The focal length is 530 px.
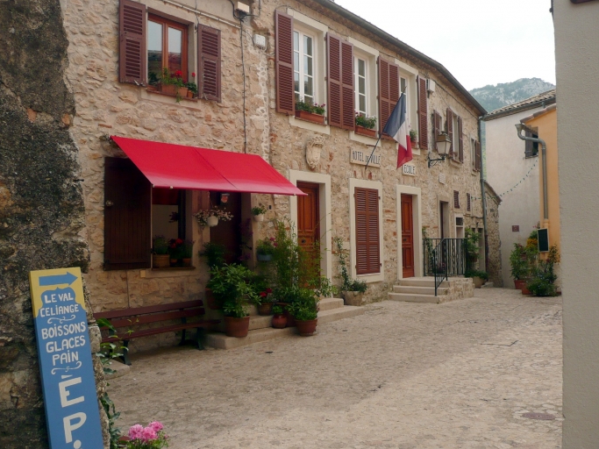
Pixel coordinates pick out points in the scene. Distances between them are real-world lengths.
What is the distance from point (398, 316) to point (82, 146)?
574 cm

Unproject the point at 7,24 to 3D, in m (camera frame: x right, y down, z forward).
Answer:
(-1.24, -0.85, 2.30)

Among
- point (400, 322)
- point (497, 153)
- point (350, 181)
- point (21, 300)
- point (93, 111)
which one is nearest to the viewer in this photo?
point (21, 300)

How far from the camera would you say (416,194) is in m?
12.5

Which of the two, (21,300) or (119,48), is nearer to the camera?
(21,300)

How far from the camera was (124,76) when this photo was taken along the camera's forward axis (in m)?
6.50

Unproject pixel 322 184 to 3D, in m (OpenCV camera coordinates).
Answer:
(0.41, -0.72, 9.61)

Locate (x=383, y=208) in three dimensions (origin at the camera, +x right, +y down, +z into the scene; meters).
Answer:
(1.79, -0.34, 11.28)

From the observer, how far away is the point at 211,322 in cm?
703

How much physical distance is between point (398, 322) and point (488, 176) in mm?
13979

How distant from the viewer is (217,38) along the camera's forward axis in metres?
7.60

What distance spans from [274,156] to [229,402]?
15.7ft

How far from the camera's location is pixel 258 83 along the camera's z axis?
27.2 feet

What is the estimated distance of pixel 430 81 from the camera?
13355 mm

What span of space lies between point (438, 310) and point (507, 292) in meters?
4.89

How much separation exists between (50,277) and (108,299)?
4194mm

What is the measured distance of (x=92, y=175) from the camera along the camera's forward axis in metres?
6.19

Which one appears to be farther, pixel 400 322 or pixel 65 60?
pixel 400 322

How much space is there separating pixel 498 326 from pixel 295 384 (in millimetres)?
4318

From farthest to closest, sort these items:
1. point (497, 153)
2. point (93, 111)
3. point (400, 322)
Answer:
point (497, 153) > point (400, 322) > point (93, 111)

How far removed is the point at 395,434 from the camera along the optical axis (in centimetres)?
360

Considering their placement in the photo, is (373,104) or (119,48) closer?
(119,48)

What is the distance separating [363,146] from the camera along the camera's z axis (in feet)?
35.0
